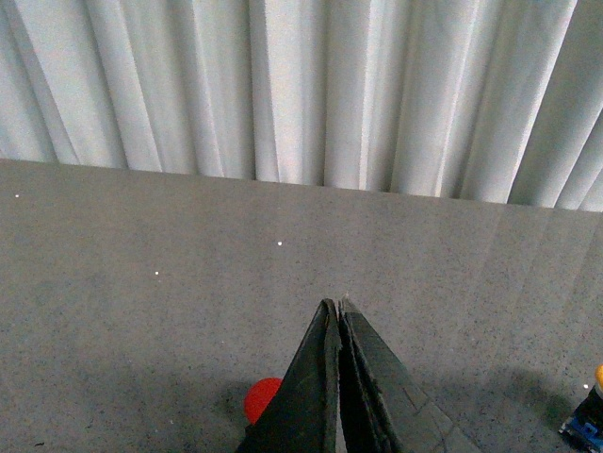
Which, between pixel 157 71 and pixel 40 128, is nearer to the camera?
pixel 157 71

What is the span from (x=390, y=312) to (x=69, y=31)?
67.1 centimetres

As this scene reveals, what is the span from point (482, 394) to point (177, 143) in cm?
62.5

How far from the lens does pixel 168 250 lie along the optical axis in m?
0.545

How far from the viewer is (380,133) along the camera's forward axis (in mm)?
666

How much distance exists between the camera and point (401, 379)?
0.070 meters

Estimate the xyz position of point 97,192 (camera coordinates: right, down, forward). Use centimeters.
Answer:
(-38.4, -7.3, 70.3)

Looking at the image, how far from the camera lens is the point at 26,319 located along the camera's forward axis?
427mm

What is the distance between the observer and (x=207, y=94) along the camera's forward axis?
63.2 centimetres

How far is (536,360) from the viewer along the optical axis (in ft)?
1.267

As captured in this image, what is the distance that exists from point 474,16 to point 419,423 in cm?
61.7

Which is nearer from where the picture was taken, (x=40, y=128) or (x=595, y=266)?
(x=595, y=266)

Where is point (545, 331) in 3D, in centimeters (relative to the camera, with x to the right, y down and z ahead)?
(27.5, 11.2, 41.9)

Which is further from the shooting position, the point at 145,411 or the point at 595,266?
the point at 595,266

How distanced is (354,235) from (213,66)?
14.12 inches

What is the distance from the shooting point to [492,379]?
36.6 cm

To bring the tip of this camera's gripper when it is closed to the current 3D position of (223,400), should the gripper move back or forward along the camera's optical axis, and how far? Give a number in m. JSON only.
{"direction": "forward", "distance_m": 0.243}

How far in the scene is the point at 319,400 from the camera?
65 millimetres

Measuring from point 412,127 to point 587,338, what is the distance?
15.39 inches

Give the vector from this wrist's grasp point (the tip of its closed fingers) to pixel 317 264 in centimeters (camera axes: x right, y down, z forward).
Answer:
(1.3, 2.4, 42.2)

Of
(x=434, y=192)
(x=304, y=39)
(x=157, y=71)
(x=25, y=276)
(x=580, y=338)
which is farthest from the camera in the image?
(x=434, y=192)

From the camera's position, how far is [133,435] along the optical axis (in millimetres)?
315

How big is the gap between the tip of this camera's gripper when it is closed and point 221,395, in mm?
291

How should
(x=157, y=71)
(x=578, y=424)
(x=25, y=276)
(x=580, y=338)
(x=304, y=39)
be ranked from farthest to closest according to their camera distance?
(x=157, y=71) → (x=304, y=39) → (x=25, y=276) → (x=580, y=338) → (x=578, y=424)

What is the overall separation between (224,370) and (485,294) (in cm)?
33.0

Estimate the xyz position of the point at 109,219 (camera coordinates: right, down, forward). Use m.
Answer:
(-0.315, -0.021, 0.616)

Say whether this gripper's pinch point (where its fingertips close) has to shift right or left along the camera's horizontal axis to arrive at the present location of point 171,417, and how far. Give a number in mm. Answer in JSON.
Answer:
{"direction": "left", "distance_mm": 123}
